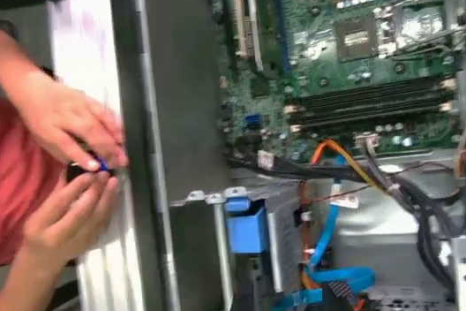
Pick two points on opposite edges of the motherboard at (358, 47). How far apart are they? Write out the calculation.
True size ≈ 24.5 cm
Edge pixels: (219, 57), (463, 40)
Size in pixels = sqrt((463 - 219)^2 + (57 - 40)^2) = 245 px
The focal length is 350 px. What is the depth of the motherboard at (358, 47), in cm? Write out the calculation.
Depth = focal length * true size / size in pixels = 350 * 24.5 / 245 = 35.0 cm
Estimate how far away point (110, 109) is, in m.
0.479
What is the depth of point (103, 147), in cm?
43.7
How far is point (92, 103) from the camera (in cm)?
46.0
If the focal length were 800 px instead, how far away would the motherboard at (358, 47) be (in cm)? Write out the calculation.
Depth = focal length * true size / size in pixels = 800 * 24.5 / 245 = 80.0 cm
